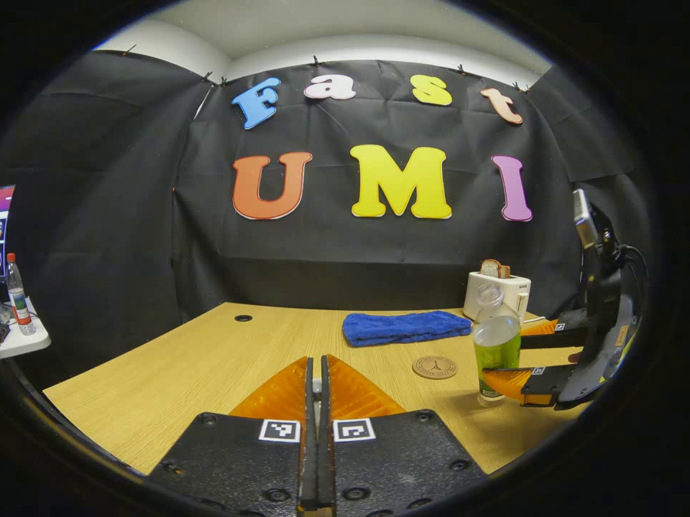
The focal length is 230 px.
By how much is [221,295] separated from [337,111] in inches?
36.40

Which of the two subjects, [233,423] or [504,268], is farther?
[504,268]

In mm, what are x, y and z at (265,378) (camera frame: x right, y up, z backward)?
(-124, -226, -313)

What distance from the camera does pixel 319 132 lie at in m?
0.73

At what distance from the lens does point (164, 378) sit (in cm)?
23.6

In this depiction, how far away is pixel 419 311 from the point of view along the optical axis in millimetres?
714

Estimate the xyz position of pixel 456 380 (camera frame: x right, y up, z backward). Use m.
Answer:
(0.198, -0.230, -0.305)

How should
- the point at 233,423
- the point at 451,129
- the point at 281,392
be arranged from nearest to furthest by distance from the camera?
the point at 233,423 → the point at 281,392 → the point at 451,129

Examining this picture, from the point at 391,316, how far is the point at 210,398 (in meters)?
0.48

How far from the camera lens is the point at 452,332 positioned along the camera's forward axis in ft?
1.62

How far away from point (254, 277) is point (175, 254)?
14.24 inches

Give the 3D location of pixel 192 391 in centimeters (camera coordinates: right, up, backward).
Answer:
(-21.8, -22.8, -23.0)

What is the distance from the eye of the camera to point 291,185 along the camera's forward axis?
73.7 centimetres

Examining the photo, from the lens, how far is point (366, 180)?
2.359 ft

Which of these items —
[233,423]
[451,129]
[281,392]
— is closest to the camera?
[233,423]

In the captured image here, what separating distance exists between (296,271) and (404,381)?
0.51 metres

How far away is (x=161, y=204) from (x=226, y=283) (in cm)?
45.7

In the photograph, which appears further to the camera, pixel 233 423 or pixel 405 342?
pixel 405 342

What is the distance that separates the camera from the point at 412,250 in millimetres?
708

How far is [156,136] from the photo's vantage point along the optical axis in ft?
1.83

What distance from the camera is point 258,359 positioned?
376mm

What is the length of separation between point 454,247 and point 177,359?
0.82 m

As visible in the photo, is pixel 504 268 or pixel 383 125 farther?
pixel 383 125
